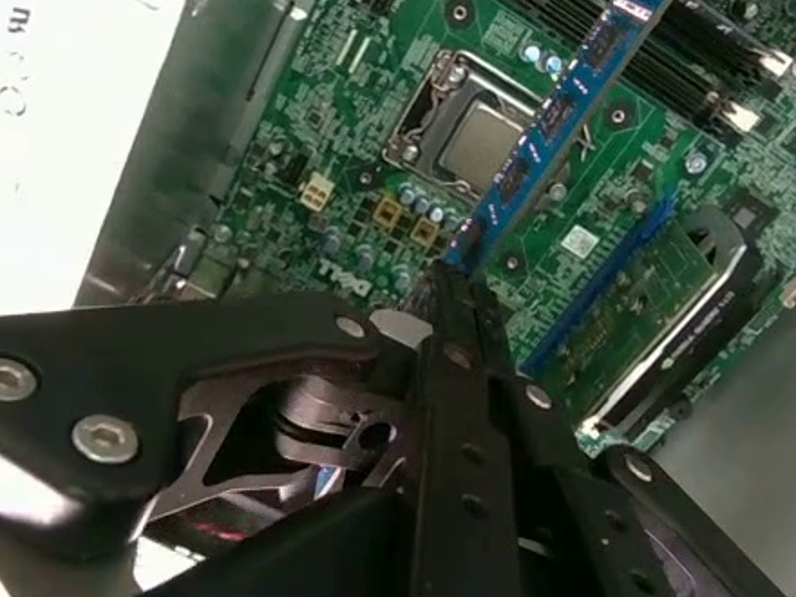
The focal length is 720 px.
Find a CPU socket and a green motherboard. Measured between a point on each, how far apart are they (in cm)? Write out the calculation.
CPU socket: pixel (465, 118), depth: about 28.5 cm
Green motherboard: pixel (429, 56), depth: about 27.9 cm
Difference in the image plane: about 2.7 cm
Depth difference = 28.5 - 27.9 = 0.6 cm
Straight-line distance = sqrt(difference in the image plane^2 + depth difference^2) = sqrt(2.7^2 + 0.6^2) = 2.8 cm
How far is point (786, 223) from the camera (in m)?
0.304
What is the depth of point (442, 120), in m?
0.287
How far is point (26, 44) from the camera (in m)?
0.151
